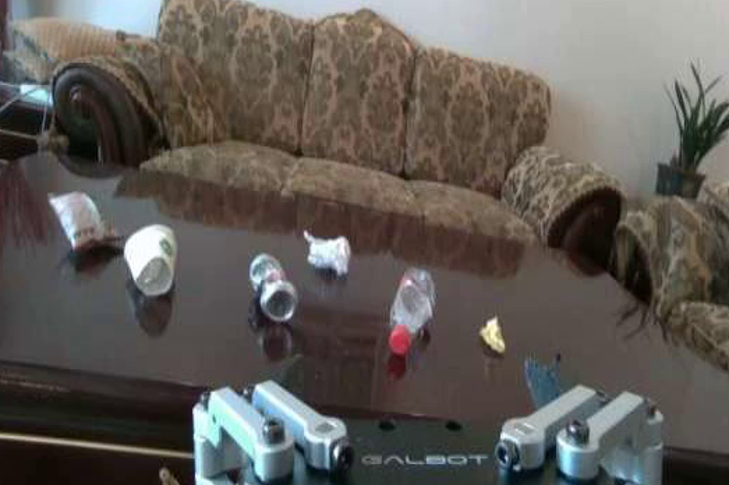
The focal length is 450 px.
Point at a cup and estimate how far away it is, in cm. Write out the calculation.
Pixel: (151, 248)
Edges: (126, 260), (174, 260)
Apparent size = 174 - 126 = 48 px
Physical size: about 8.1 cm
Depth = focal length * physical size / apparent size = 450 * 8.1 / 48 = 75.9 cm
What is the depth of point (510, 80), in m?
2.452
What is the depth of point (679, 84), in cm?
265.3
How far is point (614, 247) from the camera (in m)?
1.889
